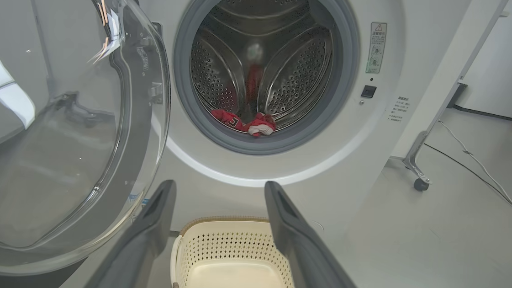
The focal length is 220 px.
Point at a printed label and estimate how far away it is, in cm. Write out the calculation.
Pixel: (377, 27)
Edges: (373, 72), (379, 23)
Apparent size = √((379 - 373)² + (72 - 23)²) = 49 px
Real size ≈ 7.5 cm
Distance = focal length × real size / apparent size = 220 × 7.5 / 49 = 33.7 cm
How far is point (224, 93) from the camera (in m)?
0.747
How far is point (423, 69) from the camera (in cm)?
34.1
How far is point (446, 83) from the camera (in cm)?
84.8
